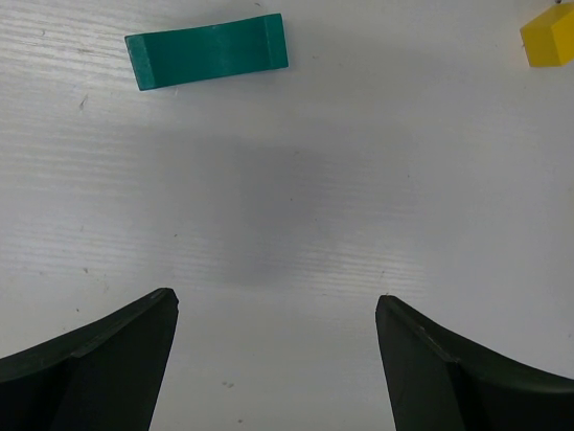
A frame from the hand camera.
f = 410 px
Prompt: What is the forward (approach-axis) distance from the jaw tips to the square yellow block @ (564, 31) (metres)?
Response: 0.164 metres

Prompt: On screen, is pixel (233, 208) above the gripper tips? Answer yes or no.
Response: yes

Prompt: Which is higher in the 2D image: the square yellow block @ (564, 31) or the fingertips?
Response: the square yellow block @ (564, 31)

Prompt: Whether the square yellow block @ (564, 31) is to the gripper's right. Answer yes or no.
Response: yes

